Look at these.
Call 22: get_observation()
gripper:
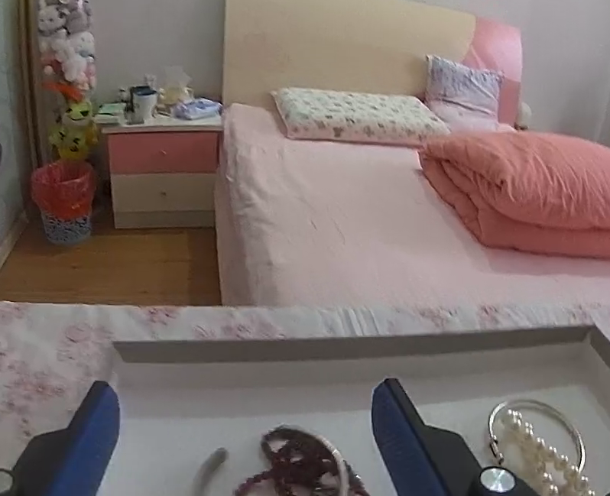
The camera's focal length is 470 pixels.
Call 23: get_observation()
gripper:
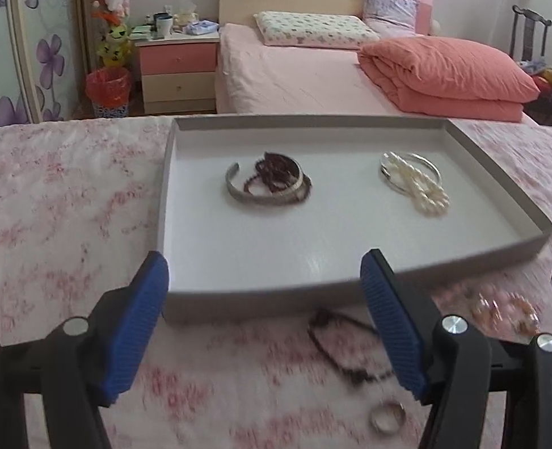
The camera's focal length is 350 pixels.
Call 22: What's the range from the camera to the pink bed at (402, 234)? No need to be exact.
4 feet.
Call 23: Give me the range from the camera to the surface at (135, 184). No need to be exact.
1 foot.
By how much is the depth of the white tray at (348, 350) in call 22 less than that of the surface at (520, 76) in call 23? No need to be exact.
3 feet.
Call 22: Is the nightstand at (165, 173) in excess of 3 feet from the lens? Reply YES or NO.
YES.
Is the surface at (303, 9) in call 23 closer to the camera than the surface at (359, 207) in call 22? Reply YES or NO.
NO.
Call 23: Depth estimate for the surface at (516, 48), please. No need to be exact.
6 feet.
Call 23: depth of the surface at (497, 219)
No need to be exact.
1 foot.
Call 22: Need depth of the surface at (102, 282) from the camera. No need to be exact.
5 feet.
